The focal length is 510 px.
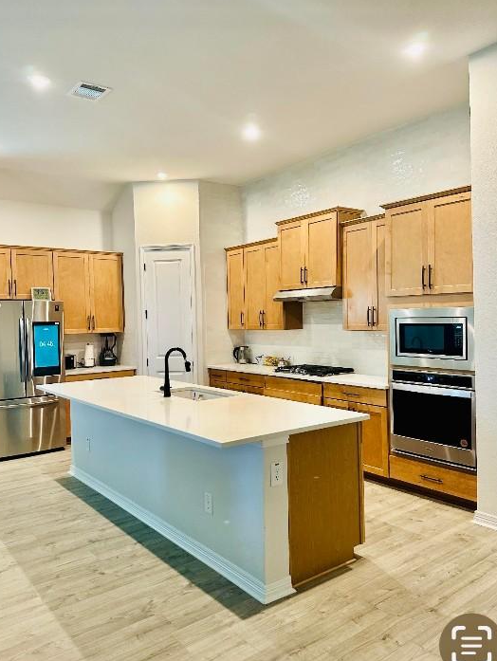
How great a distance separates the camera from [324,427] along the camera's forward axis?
2.65 m

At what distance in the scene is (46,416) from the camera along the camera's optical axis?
219 inches

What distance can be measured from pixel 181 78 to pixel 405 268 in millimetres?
2177

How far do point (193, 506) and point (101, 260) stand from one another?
413cm

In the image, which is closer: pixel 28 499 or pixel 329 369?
pixel 28 499

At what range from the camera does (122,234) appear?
6.50 metres

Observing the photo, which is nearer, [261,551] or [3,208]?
[261,551]

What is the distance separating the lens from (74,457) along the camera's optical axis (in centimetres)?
470

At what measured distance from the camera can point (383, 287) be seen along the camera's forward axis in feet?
14.4

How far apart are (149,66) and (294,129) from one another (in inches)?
64.2

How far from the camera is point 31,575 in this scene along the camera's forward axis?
285cm

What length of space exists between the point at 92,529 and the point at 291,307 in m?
3.12

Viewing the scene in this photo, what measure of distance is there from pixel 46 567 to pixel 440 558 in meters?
2.28

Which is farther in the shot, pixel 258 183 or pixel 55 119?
pixel 258 183

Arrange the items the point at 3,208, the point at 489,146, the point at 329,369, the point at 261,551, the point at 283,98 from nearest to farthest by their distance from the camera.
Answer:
the point at 261,551 → the point at 489,146 → the point at 283,98 → the point at 329,369 → the point at 3,208

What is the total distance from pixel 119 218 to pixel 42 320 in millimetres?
1803

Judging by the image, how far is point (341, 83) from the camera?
3.73 m

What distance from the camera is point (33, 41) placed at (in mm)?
3042

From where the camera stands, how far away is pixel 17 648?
7.23ft

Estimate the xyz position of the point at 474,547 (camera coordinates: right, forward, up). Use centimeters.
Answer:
(135, 304, -130)

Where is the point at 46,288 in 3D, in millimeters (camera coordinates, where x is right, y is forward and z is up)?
(-2346, 5870, 486)

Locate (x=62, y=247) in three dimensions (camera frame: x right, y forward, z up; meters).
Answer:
(-2.34, 6.32, 1.03)

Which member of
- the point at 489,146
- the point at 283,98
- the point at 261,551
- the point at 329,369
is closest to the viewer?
the point at 261,551
